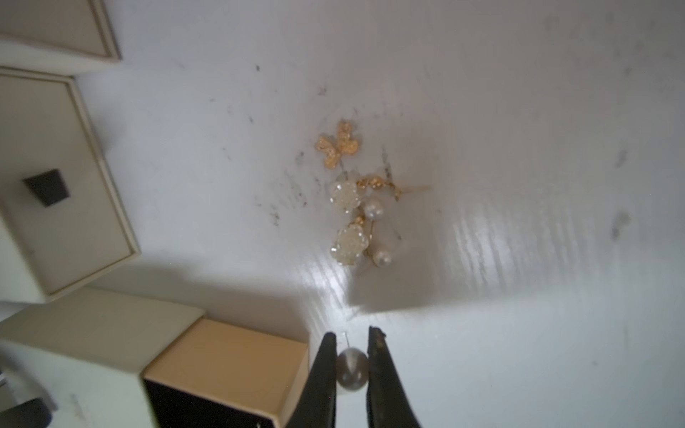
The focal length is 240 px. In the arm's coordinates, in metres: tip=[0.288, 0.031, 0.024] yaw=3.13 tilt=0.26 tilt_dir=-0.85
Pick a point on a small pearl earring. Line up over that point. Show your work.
Small pearl earring: at (352, 367)
Going straight down, the gripper lands at: (345, 348)
Gap right in the picture ≈ 0.004 m
Gap up in the picture ≈ 0.002 m
Picture right, in the arm's axes = (cos(yaw), sin(yaw)) = (cos(3.13), sin(3.13)) = (-1.000, 0.012)
Picture up, in the arm's axes = (-sin(yaw), cos(yaw)) = (-0.012, -1.000)
Move = gap right · picture right + gap up · picture up = 0.004 · (-1.000, 0.012) + 0.002 · (-0.012, -1.000) = (-0.004, -0.002) m
Goal = tip + move = (0.288, 0.031) + (-0.004, -0.002) = (0.284, 0.029) m
Distance to move = √((-0.004)² + (-0.002)²) = 0.004 m
Lined up to begin with (within 0.02 m)? 0.004 < 0.02, so yes
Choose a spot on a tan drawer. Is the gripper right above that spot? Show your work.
Tan drawer: at (226, 356)
Going straight down, the gripper lands at: (345, 348)
Gap right in the picture ≈ -0.053 m
Gap up in the picture ≈ -0.012 m
Picture right, in the arm's axes = (cos(yaw), sin(yaw)) = (cos(3.13), sin(3.13)) = (-1.000, 0.012)
Picture up, in the arm's axes = (-sin(yaw), cos(yaw)) = (-0.012, -1.000)
Move = gap right · picture right + gap up · picture up = -0.053 · (-1.000, 0.012) + (-0.012) · (-0.012, -1.000) = (0.053, 0.011) m
Goal = tip + move = (0.288, 0.031) + (0.053, 0.011) = (0.341, 0.042) m
Distance to move = √(0.053² + 0.011²) = 0.054 m
Lined up (within 0.02 m)? 0.054 ≥ 0.02, so no
